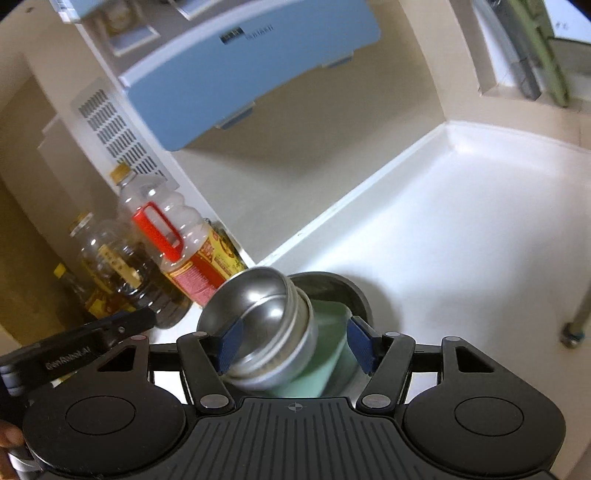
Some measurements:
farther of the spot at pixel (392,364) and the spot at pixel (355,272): The spot at pixel (355,272).
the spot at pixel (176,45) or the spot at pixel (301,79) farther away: The spot at pixel (301,79).
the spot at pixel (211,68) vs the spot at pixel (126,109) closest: The spot at pixel (211,68).
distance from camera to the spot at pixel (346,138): 38.8 cm.
